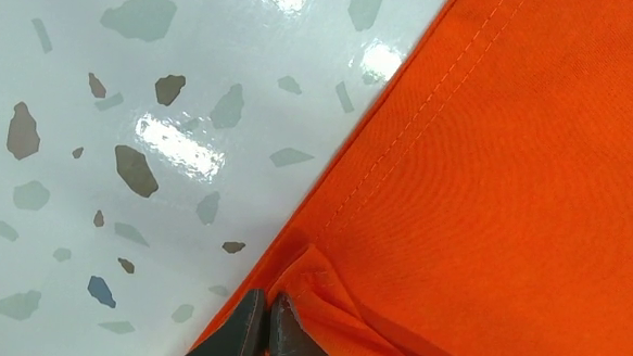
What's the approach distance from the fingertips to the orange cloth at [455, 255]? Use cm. Roughly 2.2 cm ahead of the tips.
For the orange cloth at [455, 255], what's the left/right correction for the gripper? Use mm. 72 mm right or so.
